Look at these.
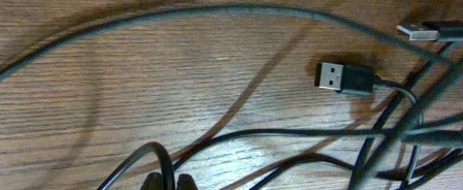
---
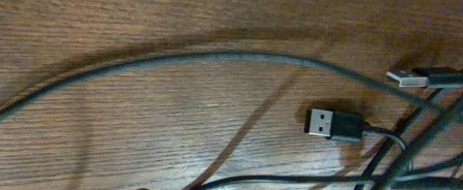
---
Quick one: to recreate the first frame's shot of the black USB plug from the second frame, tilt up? No.
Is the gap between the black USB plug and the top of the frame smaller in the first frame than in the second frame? Yes.
